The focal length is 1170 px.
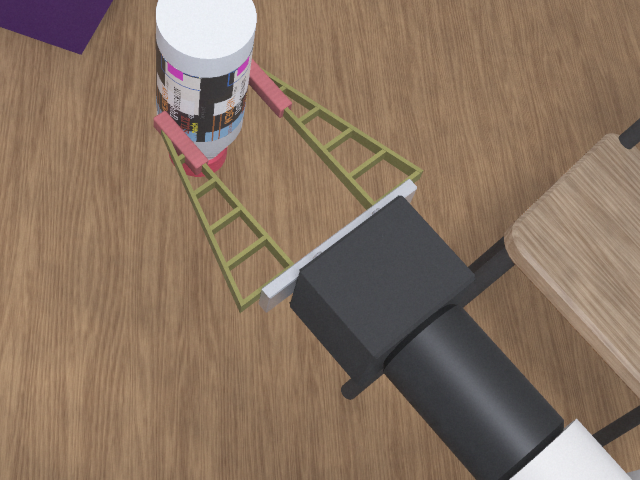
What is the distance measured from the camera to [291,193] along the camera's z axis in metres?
2.08

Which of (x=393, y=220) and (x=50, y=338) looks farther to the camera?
(x=50, y=338)

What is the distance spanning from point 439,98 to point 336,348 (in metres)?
2.01

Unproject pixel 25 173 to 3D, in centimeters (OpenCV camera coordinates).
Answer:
(-45.2, -10.2, 179.9)

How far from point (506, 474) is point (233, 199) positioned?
0.551ft

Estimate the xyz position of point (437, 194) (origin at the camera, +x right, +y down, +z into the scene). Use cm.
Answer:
(23.0, -8.9, 230.0)

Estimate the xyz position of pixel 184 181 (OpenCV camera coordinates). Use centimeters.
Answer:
(-6.1, -2.6, 52.6)

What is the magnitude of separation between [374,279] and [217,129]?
0.11 metres

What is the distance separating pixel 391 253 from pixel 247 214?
6.8cm

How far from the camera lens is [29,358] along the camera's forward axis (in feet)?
5.34

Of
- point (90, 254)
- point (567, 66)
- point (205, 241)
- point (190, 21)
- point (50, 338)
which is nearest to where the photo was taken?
point (190, 21)

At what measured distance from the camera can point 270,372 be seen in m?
1.84

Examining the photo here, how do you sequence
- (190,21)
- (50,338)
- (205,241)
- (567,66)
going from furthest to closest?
(567,66)
(205,241)
(50,338)
(190,21)

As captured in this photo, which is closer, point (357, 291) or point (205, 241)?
point (357, 291)

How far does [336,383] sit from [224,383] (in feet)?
0.68

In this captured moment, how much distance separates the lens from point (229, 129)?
550mm

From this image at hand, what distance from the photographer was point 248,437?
1.75 m

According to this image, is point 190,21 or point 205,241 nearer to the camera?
point 190,21

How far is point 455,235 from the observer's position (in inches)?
88.98

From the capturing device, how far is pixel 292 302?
20.78 inches

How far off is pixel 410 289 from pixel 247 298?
70 millimetres

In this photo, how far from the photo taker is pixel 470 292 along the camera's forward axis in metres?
1.66

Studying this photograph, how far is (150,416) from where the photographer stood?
5.509 ft
